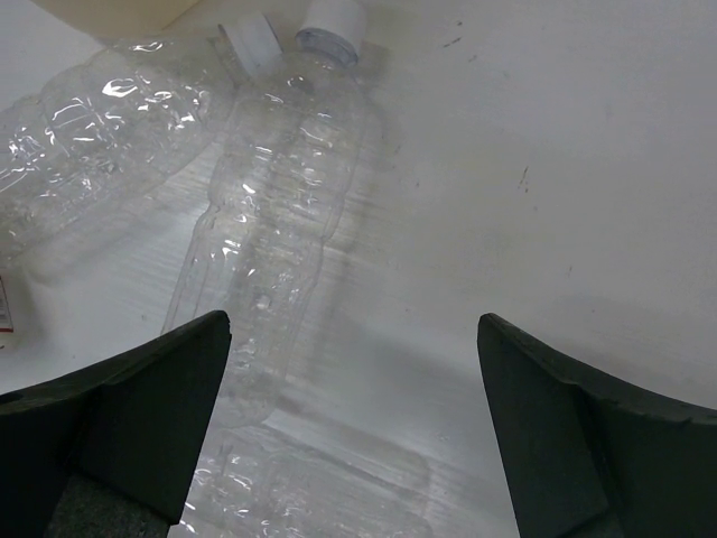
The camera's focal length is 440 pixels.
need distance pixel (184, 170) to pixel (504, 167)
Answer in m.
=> 0.182 metres
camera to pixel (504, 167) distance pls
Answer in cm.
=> 23.5 centimetres
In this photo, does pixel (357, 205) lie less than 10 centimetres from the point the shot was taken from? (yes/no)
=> no
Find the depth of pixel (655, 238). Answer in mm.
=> 226 millimetres
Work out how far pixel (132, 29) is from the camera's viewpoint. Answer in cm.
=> 26.2 centimetres
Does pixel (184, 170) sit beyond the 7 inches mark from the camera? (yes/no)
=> yes
